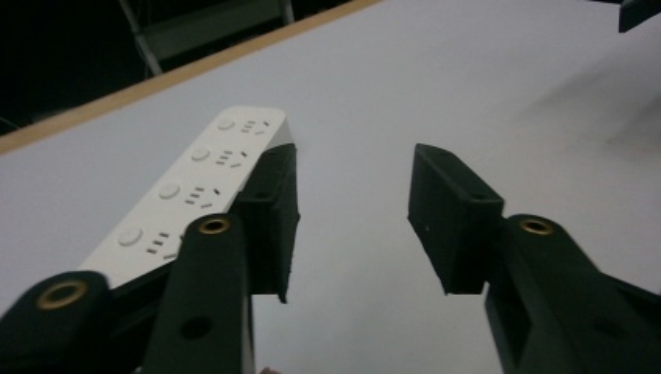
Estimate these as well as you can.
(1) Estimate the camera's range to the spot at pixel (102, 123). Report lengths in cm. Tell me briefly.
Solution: Close to 39.7 centimetres.
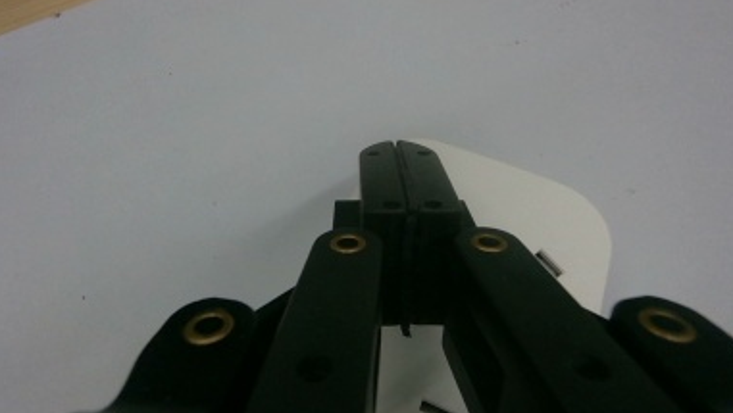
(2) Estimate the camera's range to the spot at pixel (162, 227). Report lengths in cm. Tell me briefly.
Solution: Close to 14.7 centimetres.
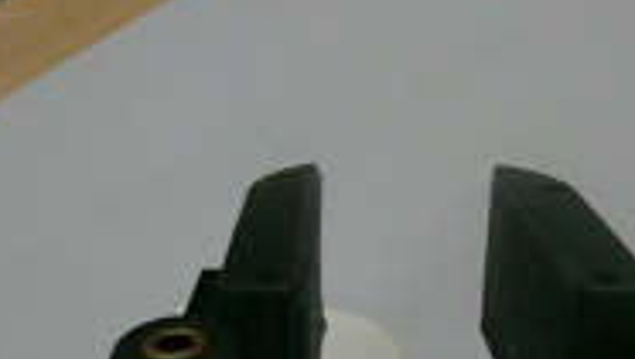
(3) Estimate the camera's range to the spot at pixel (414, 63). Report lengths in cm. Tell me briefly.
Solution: Close to 30.7 centimetres.
